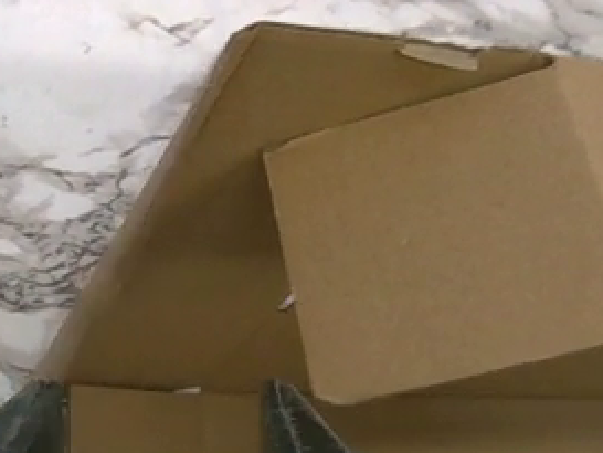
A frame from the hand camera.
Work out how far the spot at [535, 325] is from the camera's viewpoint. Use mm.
Approximately 171 millimeters
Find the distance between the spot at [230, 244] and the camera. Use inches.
Approximately 9.1 inches
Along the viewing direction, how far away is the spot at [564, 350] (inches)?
Approximately 6.6 inches
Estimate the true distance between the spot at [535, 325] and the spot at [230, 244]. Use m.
Approximately 0.085 meters
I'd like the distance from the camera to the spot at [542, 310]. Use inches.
Approximately 6.8 inches
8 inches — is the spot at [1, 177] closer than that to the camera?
No
